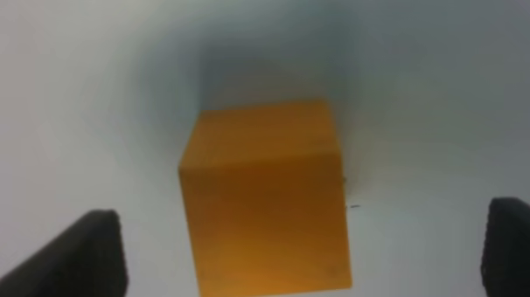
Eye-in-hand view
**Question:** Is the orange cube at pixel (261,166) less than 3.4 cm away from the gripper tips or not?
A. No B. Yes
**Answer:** B.

